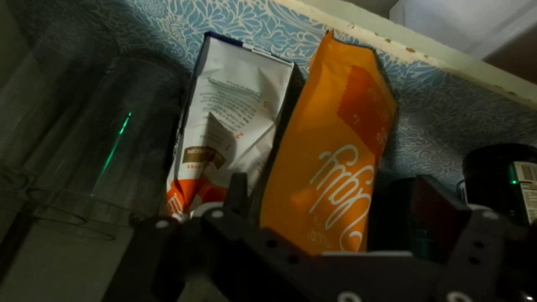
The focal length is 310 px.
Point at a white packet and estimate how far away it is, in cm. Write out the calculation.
Location: (235, 105)
Opposite edges: (180, 120), (270, 149)
Size in the image = √((270 - 180)² + (149 - 120)²) = 95 px
Physical size ≈ 6.6 cm
Distance = focal length · physical size / size in the image = 310 · 6.6 / 95 = 21.5 cm
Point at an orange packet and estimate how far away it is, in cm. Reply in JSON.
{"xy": [335, 138], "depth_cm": 21.8}
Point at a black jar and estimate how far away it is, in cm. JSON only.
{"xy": [489, 180], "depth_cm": 28.9}
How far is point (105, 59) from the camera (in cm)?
26.2
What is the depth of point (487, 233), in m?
0.098
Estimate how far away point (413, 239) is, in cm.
35.3
